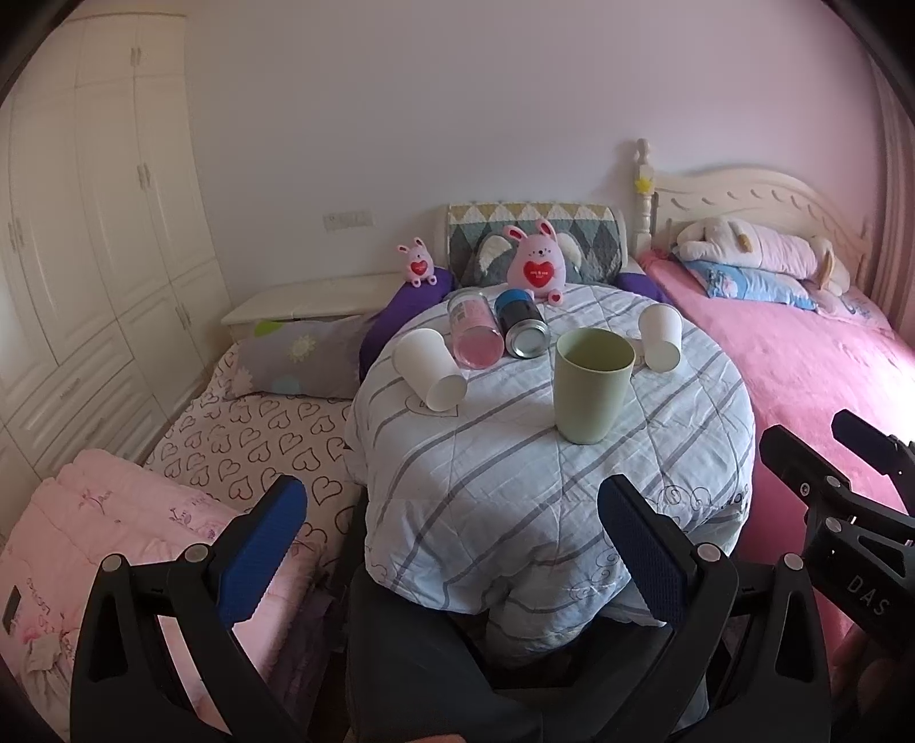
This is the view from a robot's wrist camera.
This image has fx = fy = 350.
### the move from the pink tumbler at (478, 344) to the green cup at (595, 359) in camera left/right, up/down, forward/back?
Right: 11.0 cm, down: 2.5 cm, back: 12.6 cm.

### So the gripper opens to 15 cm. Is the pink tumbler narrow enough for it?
Yes.

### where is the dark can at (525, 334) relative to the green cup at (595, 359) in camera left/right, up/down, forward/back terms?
Left: 4.5 cm, up: 4.0 cm, forward: 13.0 cm.

